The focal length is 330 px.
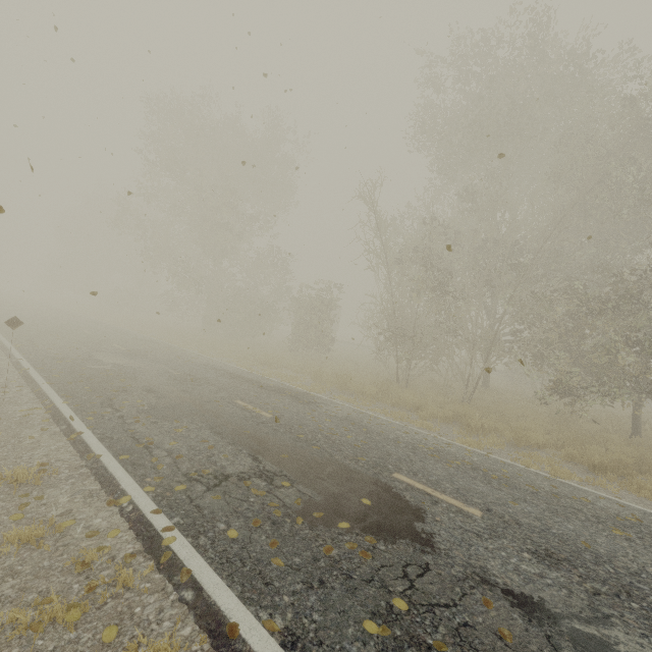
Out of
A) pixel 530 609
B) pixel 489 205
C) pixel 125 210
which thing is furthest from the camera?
pixel 125 210

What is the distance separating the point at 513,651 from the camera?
9.39 feet

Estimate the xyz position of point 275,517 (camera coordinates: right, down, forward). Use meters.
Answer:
(-0.66, 2.51, 4.28)

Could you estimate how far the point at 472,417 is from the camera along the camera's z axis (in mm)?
11367

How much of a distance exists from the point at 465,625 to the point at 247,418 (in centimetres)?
578

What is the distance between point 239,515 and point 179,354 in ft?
43.3

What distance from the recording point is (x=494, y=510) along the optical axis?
5180 mm

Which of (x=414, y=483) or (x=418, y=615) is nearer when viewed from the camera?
(x=418, y=615)

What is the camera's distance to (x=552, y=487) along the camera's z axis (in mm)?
6633

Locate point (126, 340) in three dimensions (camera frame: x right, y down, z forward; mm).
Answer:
(-10596, 786, 17344)

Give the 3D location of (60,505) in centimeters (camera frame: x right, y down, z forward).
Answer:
(-340, 230, 418)

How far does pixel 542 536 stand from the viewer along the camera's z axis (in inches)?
183

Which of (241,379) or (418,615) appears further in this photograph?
(241,379)

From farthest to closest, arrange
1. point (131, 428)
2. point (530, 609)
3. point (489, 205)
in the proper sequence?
1. point (489, 205)
2. point (131, 428)
3. point (530, 609)

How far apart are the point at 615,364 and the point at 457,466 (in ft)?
25.4

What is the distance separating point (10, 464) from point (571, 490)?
32.9ft

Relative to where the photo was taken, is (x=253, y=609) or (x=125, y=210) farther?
(x=125, y=210)

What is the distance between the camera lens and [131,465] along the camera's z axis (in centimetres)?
513

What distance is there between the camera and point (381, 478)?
18.8ft

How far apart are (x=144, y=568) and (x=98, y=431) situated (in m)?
3.72

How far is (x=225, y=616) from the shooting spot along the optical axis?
2889mm

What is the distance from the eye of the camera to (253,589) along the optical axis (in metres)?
3.18
